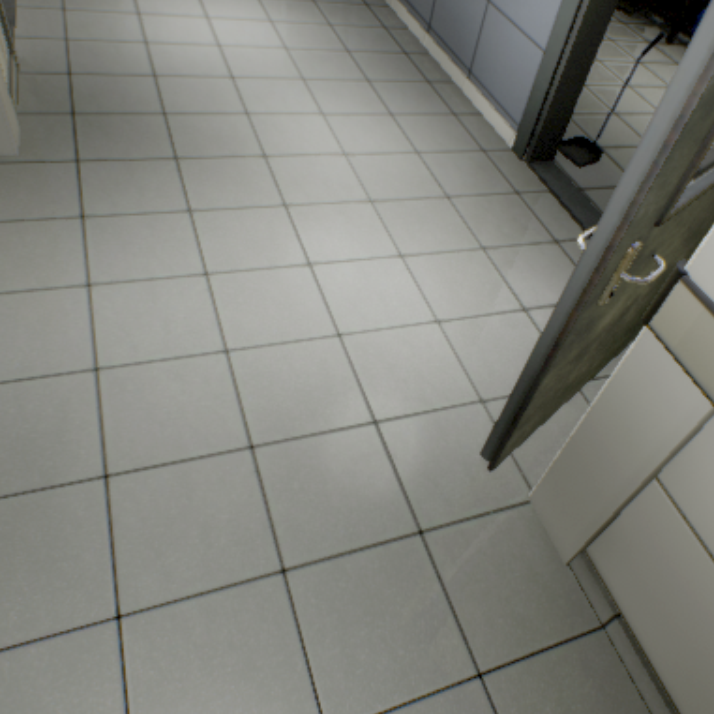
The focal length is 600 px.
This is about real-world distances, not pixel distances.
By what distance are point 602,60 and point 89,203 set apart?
16.1 ft

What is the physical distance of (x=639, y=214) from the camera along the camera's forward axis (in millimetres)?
1465

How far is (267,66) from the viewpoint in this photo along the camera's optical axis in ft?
14.7

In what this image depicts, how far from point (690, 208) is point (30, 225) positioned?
2.83 m

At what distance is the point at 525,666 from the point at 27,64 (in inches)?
172

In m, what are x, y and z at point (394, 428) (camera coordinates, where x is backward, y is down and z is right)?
(-2.43, 0.30, 0.16)

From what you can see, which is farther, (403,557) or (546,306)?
(546,306)

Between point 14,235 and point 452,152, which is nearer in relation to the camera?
point 14,235

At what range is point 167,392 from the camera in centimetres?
242

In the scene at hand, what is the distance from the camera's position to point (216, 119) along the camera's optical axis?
3.88 metres

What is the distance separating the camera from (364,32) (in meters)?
5.19

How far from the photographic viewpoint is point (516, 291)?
3134mm

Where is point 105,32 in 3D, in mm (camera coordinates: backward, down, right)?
(-4448, -2273, -1747)

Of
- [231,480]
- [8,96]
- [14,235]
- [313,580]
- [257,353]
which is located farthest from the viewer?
[8,96]

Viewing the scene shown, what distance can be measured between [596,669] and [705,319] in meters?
1.22

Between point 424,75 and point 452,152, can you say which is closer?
point 452,152

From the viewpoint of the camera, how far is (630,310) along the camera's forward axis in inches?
90.0

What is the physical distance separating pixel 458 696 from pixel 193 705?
77 centimetres

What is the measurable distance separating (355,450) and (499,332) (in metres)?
1.03

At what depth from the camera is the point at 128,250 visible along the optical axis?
9.66ft

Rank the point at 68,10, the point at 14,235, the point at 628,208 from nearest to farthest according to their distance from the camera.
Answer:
the point at 628,208 < the point at 14,235 < the point at 68,10

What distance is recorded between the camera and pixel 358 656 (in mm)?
1830

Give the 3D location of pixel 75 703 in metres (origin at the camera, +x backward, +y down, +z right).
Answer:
(-1.68, 0.95, -0.76)
